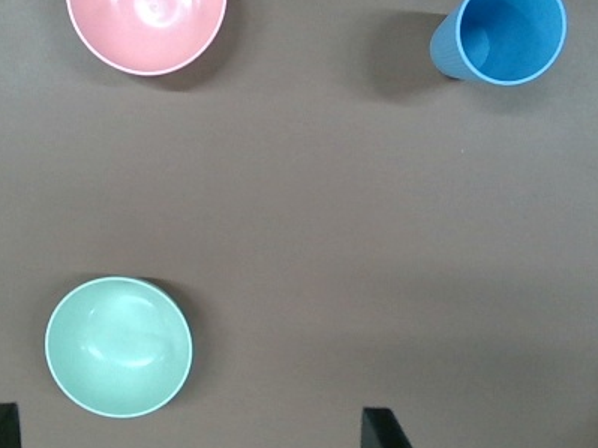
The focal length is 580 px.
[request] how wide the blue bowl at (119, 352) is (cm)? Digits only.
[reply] 13.7
